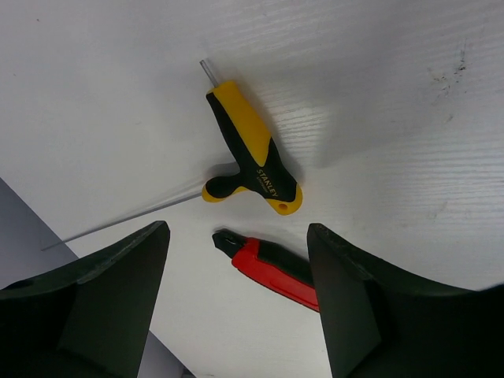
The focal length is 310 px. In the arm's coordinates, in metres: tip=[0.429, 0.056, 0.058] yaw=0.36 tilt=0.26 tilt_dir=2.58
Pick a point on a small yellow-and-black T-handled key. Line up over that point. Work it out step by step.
Small yellow-and-black T-handled key: at (263, 175)
Where the gripper would land: (247, 194)
Gap right in the picture ≈ 0.009 m
Gap up in the picture ≈ 0.018 m
Picture right, in the arm's axes = (cos(yaw), sin(yaw)) = (cos(0.36), sin(0.36)) = (0.936, 0.352)
Picture up, in the arm's axes = (-sin(yaw), cos(yaw)) = (-0.352, 0.936)
Move = gap right × picture right + gap up × picture up = 0.009 × (0.936, 0.352) + 0.018 × (-0.352, 0.936) = (0.002, 0.020) m
New position = tip + move = (0.429, 0.056) + (0.002, 0.020) = (0.431, 0.076) m
Distance to move = √(0.002² + 0.020²) = 0.02010 m
Lined up already (within 0.02 m)? 0.02010 ≥ 0.02, so no
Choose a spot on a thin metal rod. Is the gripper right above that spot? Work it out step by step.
Thin metal rod: at (205, 67)
Where the gripper would land: (247, 194)
Gap right in the picture ≈ -0.020 m
Gap up in the picture ≈ 0.065 m
Picture right, in the arm's axes = (cos(yaw), sin(yaw)) = (cos(0.36), sin(0.36)) = (0.936, 0.352)
Picture up, in the arm's axes = (-sin(yaw), cos(yaw)) = (-0.352, 0.936)
Move = gap right × picture right + gap up × picture up = -0.020 × (0.936, 0.352) + 0.065 × (-0.352, 0.936) = (-0.042, 0.054) m
New position = tip + move = (0.429, 0.056) + (-0.042, 0.054) = (0.387, 0.110) m
Distance to move = √((-0.042)² + 0.054²) = 0.068 m
Lined up (within 0.02 m)? 0.068 ≥ 0.02, so no
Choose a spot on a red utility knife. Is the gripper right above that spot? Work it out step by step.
Red utility knife: at (263, 260)
Where the gripper would land: (247, 194)
Gap right in the picture ≈ 0.010 m
Gap up in the picture ≈ -0.055 m
Picture right, in the arm's axes = (cos(yaw), sin(yaw)) = (cos(0.36), sin(0.36)) = (0.936, 0.352)
Picture up, in the arm's axes = (-sin(yaw), cos(yaw)) = (-0.352, 0.936)
Move = gap right × picture right + gap up × picture up = 0.010 × (0.936, 0.352) + (-0.055) × (-0.352, 0.936) = (0.029, -0.048) m
New position = tip + move = (0.429, 0.056) + (0.029, -0.048) = (0.458, 0.008) m
Distance to move = √(0.029² + (-0.048)²) = 0.056 m
Lined up (within 0.02 m)? 0.056 ≥ 0.02, so no
